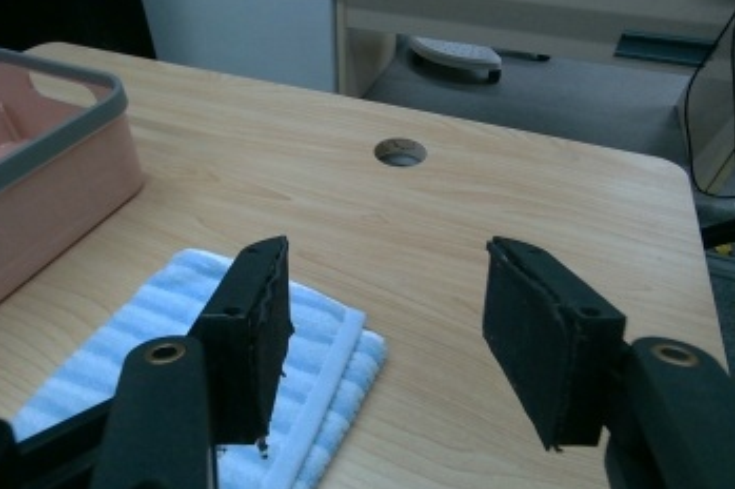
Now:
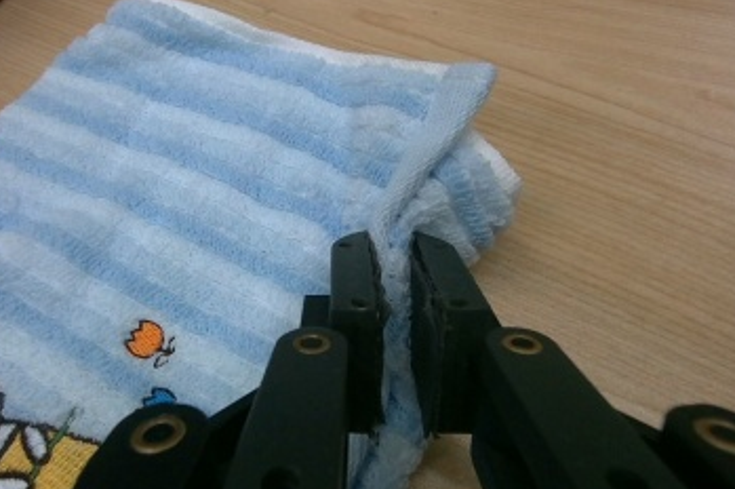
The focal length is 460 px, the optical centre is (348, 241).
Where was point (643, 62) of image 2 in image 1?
[431, 282]
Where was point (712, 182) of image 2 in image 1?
[454, 339]
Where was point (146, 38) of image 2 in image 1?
[195, 271]
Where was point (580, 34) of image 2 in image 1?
[405, 268]
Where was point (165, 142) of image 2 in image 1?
hidden
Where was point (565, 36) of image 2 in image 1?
[398, 269]
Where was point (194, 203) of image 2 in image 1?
hidden
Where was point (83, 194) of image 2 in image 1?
hidden
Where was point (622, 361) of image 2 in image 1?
[412, 417]
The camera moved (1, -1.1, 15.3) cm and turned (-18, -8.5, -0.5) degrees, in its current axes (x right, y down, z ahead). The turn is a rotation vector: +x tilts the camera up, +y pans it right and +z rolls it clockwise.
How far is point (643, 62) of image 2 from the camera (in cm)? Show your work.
Same point in image 1: (431, 282)
Lens distortion: small
With the camera's turn undone = (431, 282) rotated by (18, 8.5, 0.5) degrees = (507, 135)
Disparity in x = 507 - 643 = -136 px
Pixels from centre = 507 - 348 = 159 px
Depth = (focal length * move right - pixels from centre * move ahead) / disparity = (460 * 1 - 159 * 15.3) / (-136) = (460 - 2432.7) / (-136) = -1972.7 / (-136) = 14.5 cm
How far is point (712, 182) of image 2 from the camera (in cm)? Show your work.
Same point in image 1: (454, 339)
Lens distortion: small
With the camera's turn undone = (454, 339) rotated by (18, 8.5, 0.5) degrees = (527, 195)
Disparity in x = 527 - 712 = -185 px
Pixels from centre = 527 - 348 = 179 px
Depth = (focal length * move right - pixels from centre * move ahead) / disparity = (460 * 1 - 179 * 15.3) / (-185) = (460 - 2738.7) / (-185) = -2278.7 / (-185) = 12.3 cm
